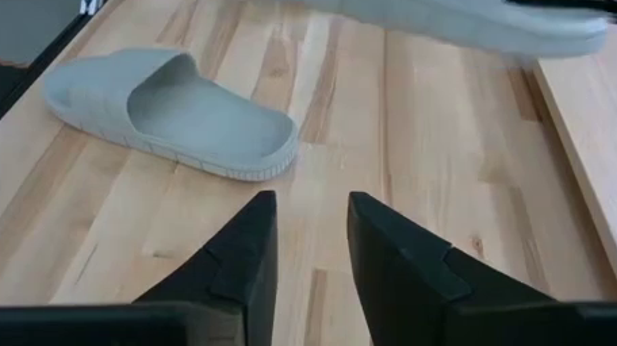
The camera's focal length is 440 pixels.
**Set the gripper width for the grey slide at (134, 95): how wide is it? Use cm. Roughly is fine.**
Just about 10 cm.

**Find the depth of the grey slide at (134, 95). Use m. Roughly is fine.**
Roughly 0.39 m from the viewpoint.

